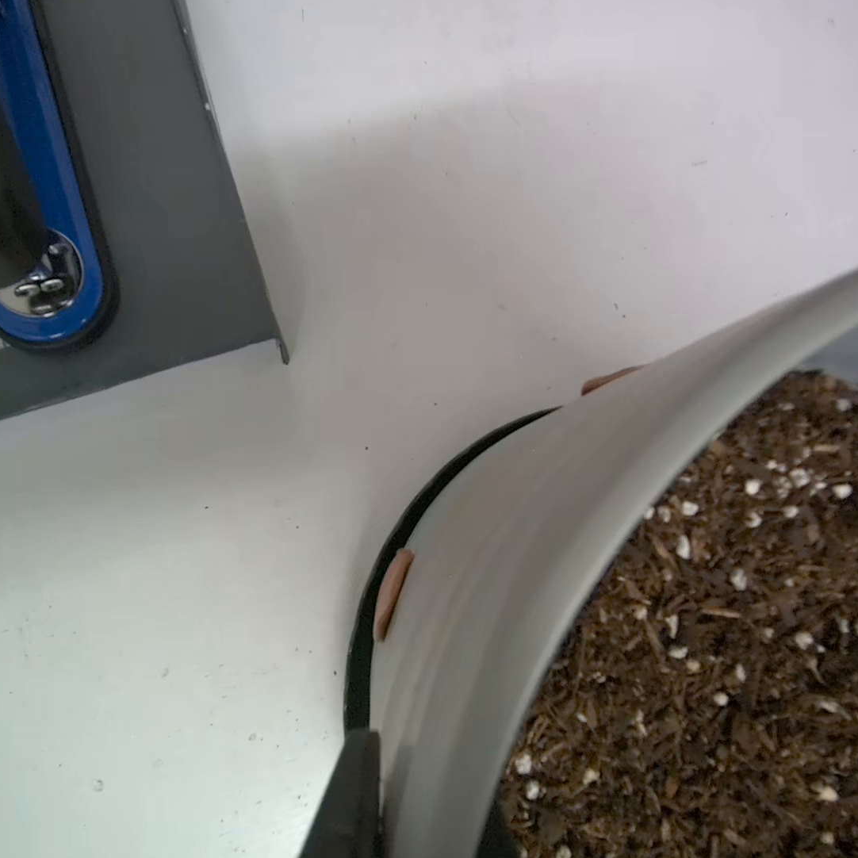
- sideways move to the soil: right by 0.093 meters
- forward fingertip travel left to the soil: 0.022 meters
